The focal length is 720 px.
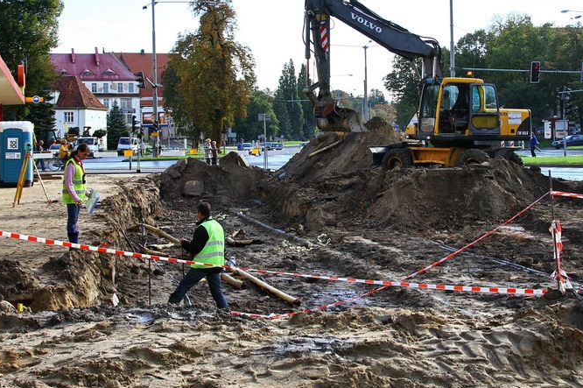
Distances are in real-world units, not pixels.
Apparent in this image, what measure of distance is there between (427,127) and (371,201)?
358 cm

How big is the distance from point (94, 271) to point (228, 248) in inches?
181

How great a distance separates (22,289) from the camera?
26.4 ft

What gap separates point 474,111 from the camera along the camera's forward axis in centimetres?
1895

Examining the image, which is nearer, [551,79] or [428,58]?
[428,58]

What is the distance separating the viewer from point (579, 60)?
73.3 m

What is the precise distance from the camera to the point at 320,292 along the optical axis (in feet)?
34.4

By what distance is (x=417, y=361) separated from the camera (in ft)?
18.9

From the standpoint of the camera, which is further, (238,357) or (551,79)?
(551,79)

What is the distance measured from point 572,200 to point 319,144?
11.0m

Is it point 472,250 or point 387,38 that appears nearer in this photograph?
point 472,250

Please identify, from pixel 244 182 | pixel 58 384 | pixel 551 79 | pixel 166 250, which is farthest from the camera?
pixel 551 79

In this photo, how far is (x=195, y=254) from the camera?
844cm

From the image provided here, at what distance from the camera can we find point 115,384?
5.25m

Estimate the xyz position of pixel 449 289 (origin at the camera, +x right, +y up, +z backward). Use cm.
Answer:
(192, -116, -879)

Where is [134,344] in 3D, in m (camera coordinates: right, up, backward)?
(-1.31, -1.25, -6.04)

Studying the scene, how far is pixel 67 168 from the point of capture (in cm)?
1161

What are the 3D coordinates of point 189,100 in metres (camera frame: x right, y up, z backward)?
(-6.68, 6.14, -47.41)

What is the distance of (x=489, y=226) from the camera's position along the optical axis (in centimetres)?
1466

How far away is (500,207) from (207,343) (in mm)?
10839

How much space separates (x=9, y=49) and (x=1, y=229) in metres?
33.0

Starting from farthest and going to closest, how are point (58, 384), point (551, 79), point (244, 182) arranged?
point (551, 79)
point (244, 182)
point (58, 384)

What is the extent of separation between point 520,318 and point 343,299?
348 cm
